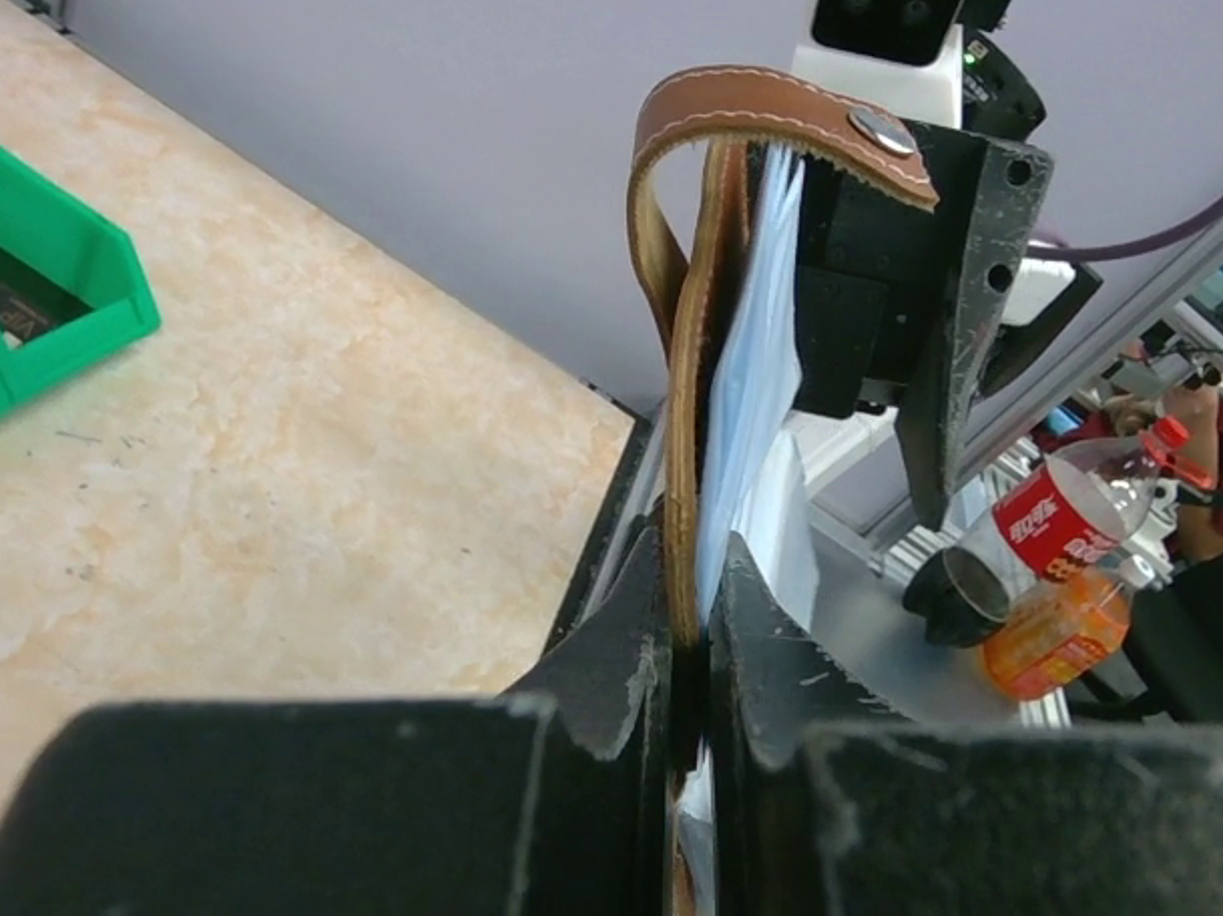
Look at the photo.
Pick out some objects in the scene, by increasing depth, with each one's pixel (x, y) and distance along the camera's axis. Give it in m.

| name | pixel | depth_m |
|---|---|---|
| coca-cola bottle | [1087, 497] | 0.828 |
| orange soda bottle | [1059, 631] | 0.899 |
| black cup | [962, 603] | 0.908 |

